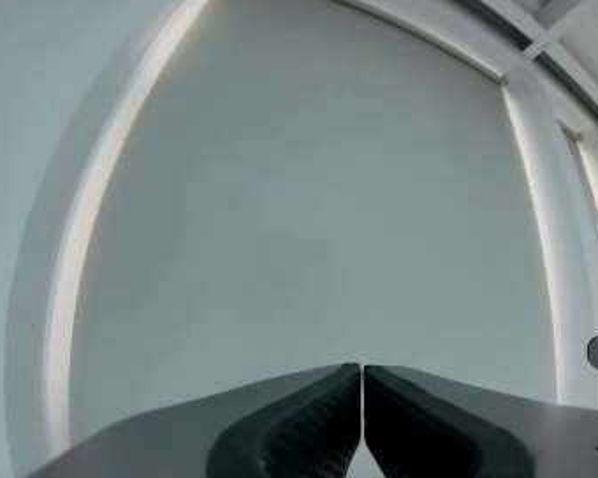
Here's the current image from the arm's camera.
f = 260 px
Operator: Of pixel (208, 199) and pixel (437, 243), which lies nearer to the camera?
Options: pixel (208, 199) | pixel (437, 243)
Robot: pixel (208, 199)
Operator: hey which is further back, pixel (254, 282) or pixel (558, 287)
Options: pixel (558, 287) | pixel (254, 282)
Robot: pixel (558, 287)
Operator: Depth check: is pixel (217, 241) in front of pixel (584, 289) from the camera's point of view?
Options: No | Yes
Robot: Yes
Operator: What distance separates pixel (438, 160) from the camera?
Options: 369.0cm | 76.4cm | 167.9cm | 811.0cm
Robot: 76.4cm
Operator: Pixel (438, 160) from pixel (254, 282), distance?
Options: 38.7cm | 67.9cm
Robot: 67.9cm
